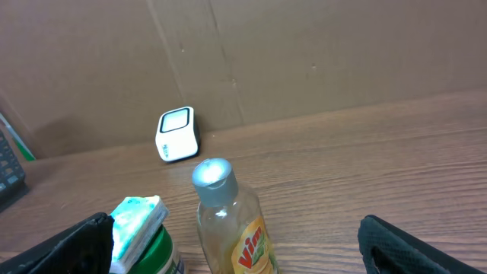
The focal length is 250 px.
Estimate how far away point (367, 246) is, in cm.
8.9
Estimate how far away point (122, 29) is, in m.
0.599
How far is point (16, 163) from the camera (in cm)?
61.3
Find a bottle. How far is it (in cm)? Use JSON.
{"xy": [232, 230], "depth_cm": 18.6}
